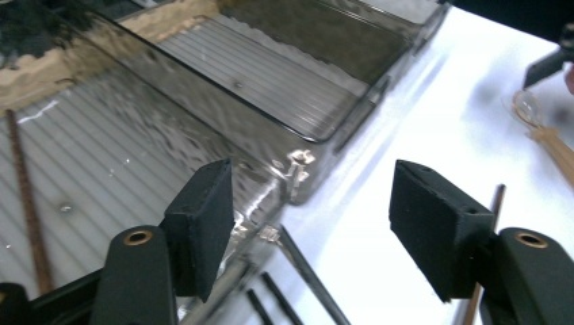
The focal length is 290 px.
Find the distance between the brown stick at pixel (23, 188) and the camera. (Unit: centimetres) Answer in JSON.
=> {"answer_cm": 20.4}
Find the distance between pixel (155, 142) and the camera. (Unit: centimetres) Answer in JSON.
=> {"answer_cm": 23.6}
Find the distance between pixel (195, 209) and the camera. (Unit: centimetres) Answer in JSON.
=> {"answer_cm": 6.9}
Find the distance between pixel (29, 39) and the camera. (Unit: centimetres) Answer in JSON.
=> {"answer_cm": 23.4}
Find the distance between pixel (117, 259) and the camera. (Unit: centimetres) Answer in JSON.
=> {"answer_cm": 5.8}
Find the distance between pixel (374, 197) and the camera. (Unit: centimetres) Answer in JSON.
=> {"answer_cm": 24.0}
